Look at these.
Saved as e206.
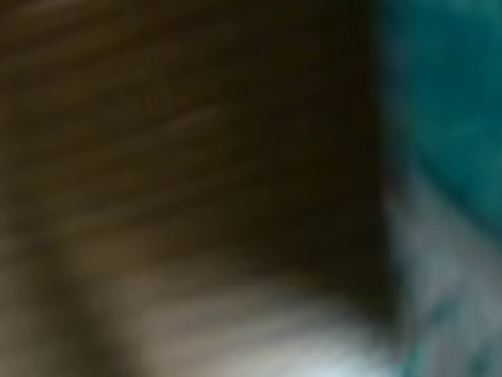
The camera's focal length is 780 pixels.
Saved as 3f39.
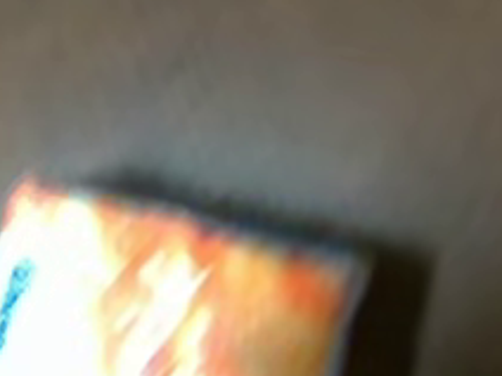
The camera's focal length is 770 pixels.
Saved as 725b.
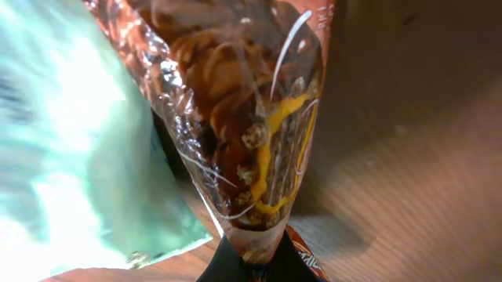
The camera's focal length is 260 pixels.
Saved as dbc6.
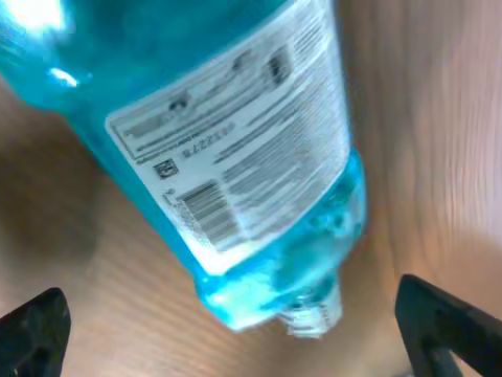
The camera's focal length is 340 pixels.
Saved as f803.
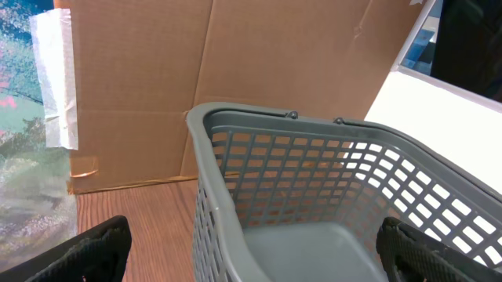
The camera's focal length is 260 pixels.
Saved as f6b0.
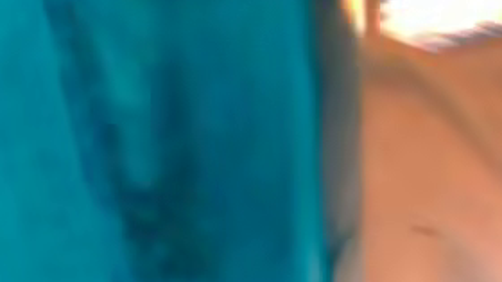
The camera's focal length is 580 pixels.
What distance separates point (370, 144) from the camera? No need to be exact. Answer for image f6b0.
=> ~28 centimetres
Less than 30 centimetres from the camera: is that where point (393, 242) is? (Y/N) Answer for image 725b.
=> Y
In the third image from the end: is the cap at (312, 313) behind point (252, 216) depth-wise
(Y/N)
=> Y
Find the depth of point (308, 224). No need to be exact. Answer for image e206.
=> ~10 centimetres
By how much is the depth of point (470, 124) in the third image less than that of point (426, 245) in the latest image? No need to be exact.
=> 14 centimetres
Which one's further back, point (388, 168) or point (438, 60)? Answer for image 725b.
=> Point (388, 168)
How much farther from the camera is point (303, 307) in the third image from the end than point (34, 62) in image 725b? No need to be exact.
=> 6 centimetres
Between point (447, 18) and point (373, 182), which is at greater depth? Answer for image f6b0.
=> Point (373, 182)
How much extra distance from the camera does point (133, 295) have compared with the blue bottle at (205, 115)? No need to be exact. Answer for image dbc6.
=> ~6 centimetres
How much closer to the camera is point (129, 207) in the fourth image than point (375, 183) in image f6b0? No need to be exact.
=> 16 centimetres
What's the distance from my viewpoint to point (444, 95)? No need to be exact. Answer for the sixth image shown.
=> ~25 centimetres
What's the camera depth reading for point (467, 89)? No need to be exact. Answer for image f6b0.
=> ~24 centimetres
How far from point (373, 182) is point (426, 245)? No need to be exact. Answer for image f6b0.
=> ~4 centimetres
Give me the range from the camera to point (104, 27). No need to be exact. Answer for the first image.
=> ~10 centimetres
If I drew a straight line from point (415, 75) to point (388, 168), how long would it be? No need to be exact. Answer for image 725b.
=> ~4 centimetres
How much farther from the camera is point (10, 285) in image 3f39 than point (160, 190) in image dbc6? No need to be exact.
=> 8 centimetres
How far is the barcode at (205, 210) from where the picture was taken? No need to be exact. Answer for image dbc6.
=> ~8 centimetres
